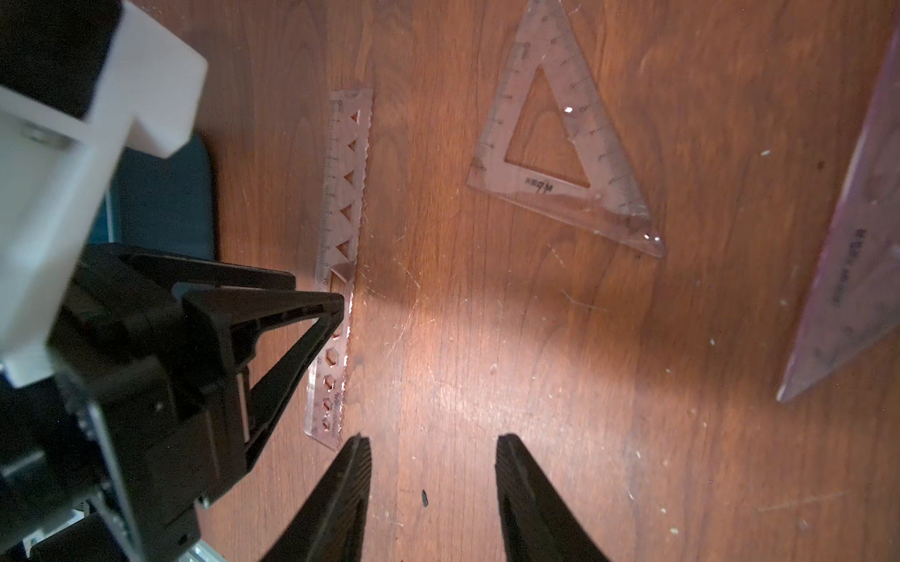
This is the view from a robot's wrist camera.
Given the gripper's current pointing direction, how far ahead of the fingertips is the long straight ruler at (351,102)? Measure in cm.
Answer: 13.6 cm
The long straight ruler at (351,102): left or right of the hand?
Answer: left
For the long straight ruler at (351,102), give the up-or-down offset from the gripper's boresight in the wrist image. Measure in cm.
Answer: up: 9.1 cm
